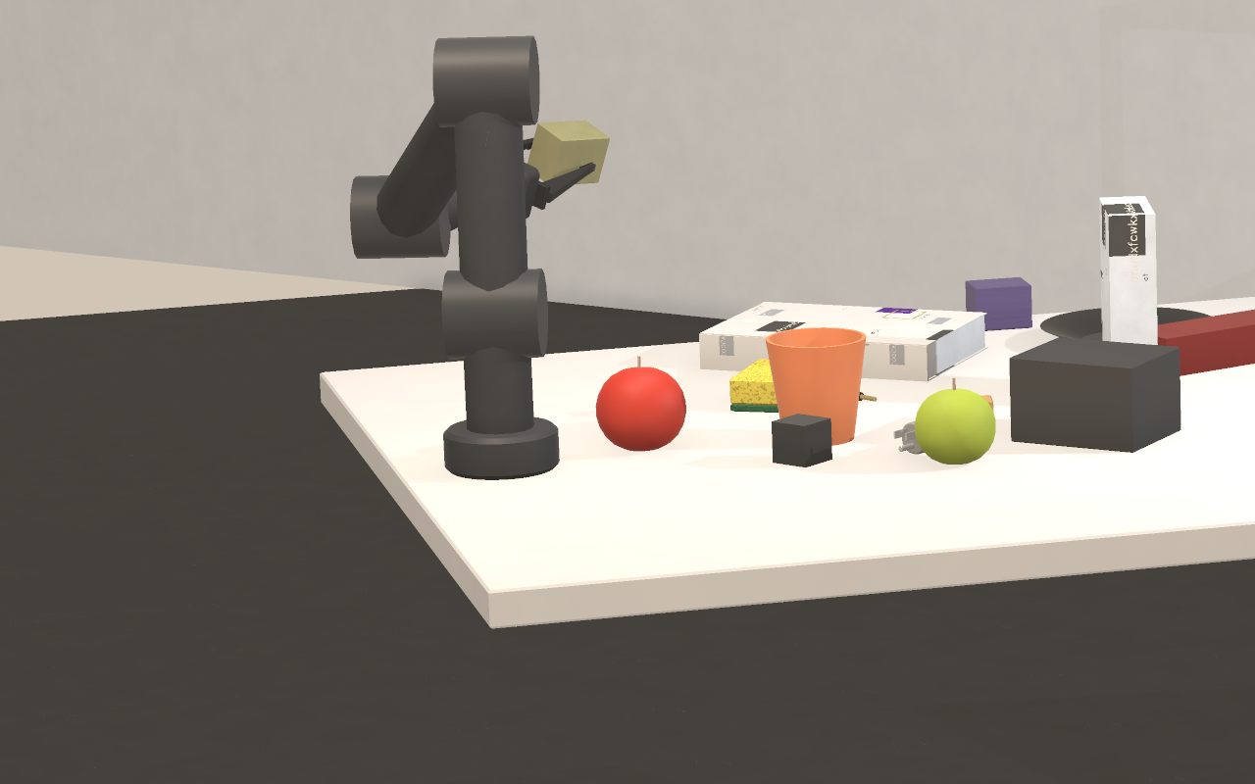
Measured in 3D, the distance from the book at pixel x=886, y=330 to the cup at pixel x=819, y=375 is 1.1 feet.
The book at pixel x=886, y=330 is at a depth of 14.7 feet.
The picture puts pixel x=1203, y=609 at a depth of 21.4 feet.
